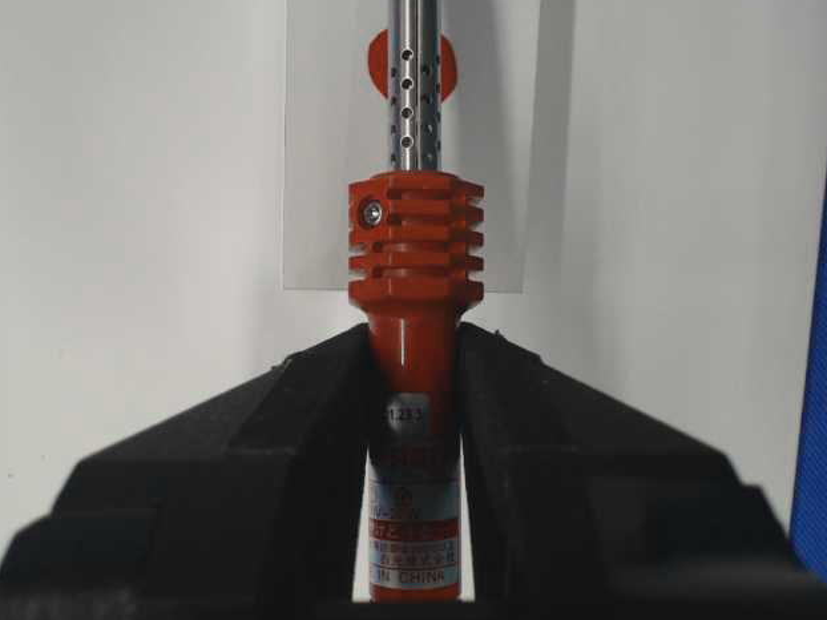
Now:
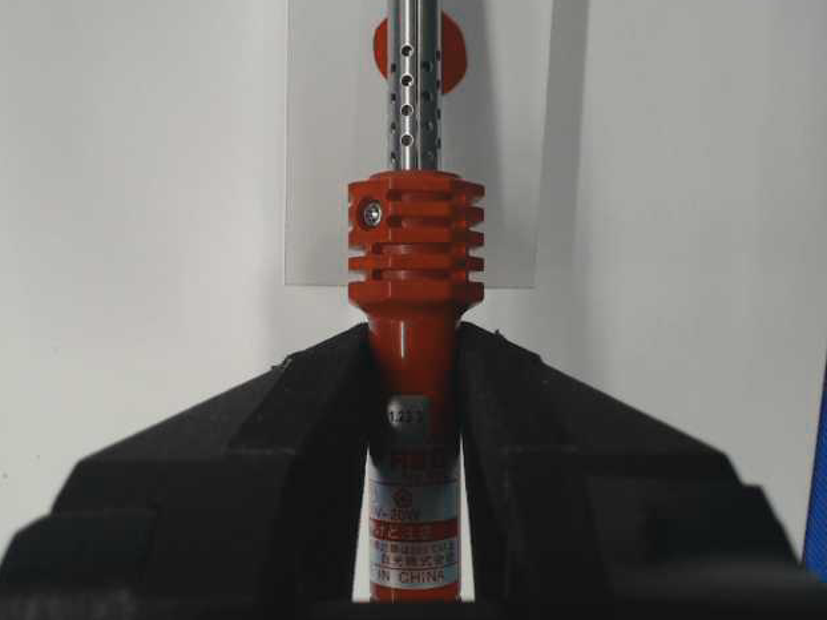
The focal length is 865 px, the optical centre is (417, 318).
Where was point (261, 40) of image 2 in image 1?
[260, 50]
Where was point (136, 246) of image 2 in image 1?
[137, 249]
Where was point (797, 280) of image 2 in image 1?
[778, 282]
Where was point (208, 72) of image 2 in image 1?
[208, 81]
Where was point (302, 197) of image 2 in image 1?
[300, 201]
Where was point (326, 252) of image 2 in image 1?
[323, 253]
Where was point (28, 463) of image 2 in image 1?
[30, 463]
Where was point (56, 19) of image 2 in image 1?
[62, 29]
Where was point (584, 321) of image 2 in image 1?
[573, 322]
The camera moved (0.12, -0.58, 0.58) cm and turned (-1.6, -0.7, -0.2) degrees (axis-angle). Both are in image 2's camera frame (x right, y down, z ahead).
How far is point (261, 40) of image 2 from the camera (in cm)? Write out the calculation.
In image 1: (260, 50)
Lens distortion: small
Corrected for the turn = (260, 50) rotated by (1.6, 0.7, 0.2) degrees = (270, 23)
Parallax in y = 23 - 40 = -17 px
Pixels from centre = 23 - 318 = -295 px
Depth = (focal length * move down - pixels from centre * move ahead) / parallax = (865 * (-0.58) - (-295) * 0.58) / (-17) = (-501.7 - (-171.1)) / (-17) = -330.6 / (-17) = 19.4 cm
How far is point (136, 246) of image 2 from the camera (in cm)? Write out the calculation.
In image 1: (137, 249)
Lens distortion: small
Corrected for the turn = (137, 249) rotated by (1.6, 0.7, 0.2) degrees = (148, 224)
Parallax in y = 224 - 246 = -22 px
Pixels from centre = 224 - 318 = -94 px
Depth = (focal length * move down - pixels from centre * move ahead) / parallax = (865 * (-0.58) - (-94) * 0.58) / (-22) = (-501.7 - (-54.52)) / (-22) = -447.18 / (-22) = 20.3 cm
